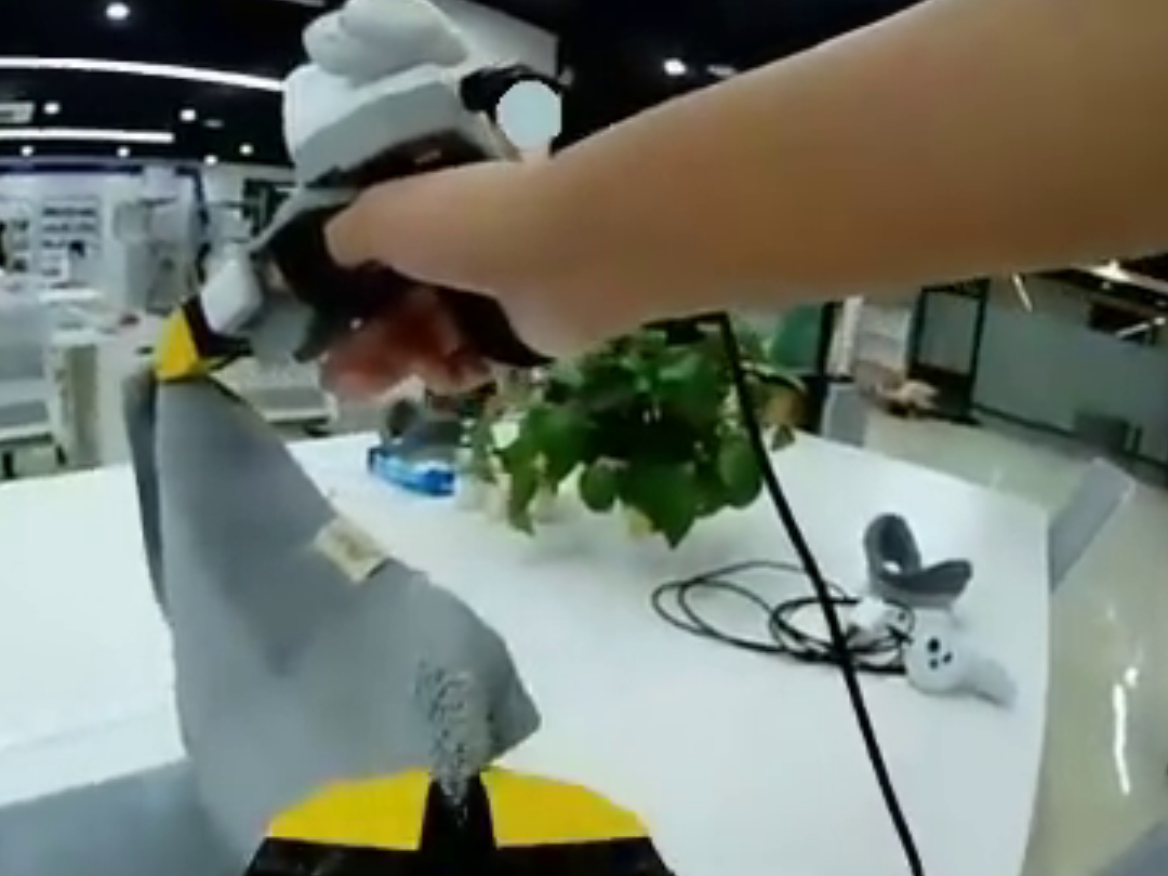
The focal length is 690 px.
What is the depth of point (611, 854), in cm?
8.5
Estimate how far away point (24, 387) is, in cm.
213.9
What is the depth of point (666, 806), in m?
0.432
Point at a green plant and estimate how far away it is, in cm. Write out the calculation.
Position in the image: (631, 416)
Edge pixels: (506, 497), (735, 406)
Span in pixels = sqrt((735 - 506)^2 + (497 - 406)^2) = 246 px
Actual span ≈ 29.5 cm
Distance = focal length * actual span / span in pixels = 690 * 29.5 / 246 = 82.7 cm
